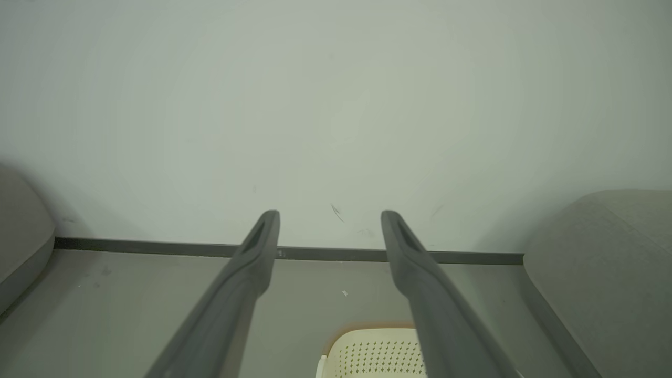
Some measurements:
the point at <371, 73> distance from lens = 0.479 m.
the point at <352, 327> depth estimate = 0.415 m.
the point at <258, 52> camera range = 0.464 m.
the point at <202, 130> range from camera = 0.546 m.
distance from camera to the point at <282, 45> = 0.457 m.
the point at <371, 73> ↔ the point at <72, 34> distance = 0.567 m.
